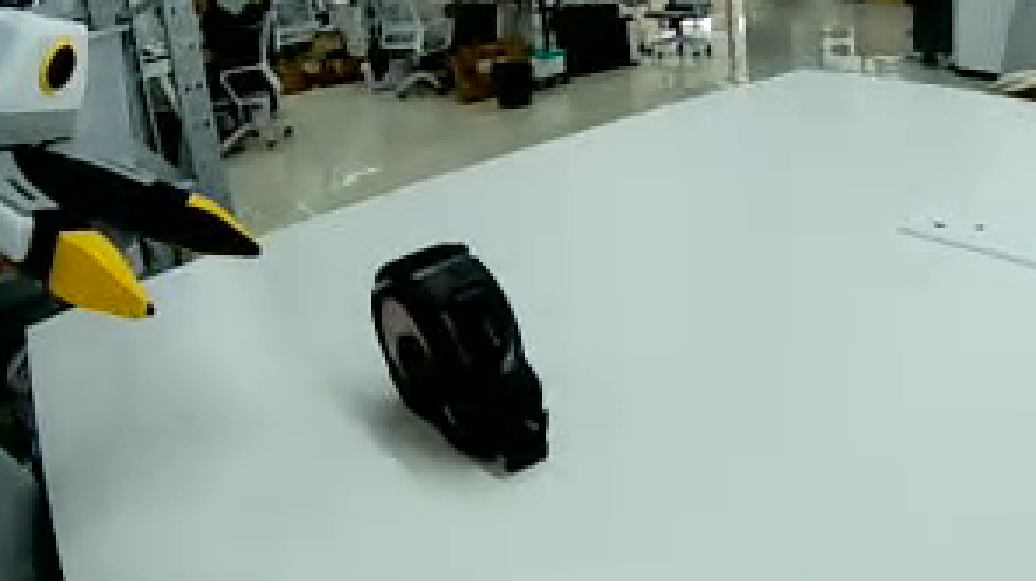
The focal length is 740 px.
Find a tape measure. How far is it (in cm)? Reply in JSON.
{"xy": [463, 348], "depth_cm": 31.5}
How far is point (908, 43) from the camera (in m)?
4.739
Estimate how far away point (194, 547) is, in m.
0.290
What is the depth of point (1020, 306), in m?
0.388
